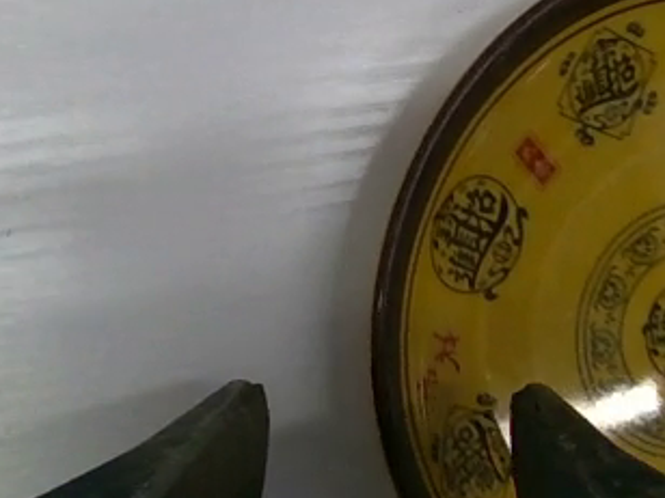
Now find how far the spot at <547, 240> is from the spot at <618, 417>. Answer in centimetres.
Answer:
4.0 cm
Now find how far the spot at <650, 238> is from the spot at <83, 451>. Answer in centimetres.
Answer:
11.6 cm
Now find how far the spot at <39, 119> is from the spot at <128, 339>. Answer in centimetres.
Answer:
4.0 cm
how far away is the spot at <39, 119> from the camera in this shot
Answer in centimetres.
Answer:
14.9 cm
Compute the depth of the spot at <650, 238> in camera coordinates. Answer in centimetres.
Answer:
16.7 cm
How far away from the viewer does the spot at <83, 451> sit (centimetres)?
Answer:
15.1 cm
